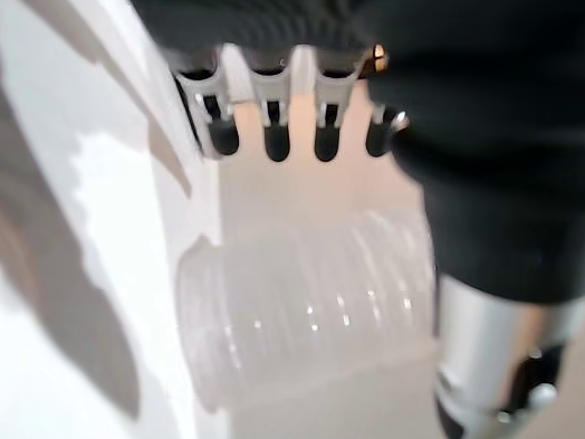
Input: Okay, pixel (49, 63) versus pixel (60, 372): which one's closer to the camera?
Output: Pixel (60, 372)
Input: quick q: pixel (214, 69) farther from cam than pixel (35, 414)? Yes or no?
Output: Yes
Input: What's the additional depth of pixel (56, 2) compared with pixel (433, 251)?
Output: ~4.8cm
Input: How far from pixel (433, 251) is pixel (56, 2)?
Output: ~13.6cm
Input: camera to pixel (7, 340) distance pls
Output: ~7.3cm
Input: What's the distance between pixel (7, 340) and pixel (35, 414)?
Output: ~1.8cm
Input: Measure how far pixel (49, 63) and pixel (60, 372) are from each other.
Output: ~8.7cm
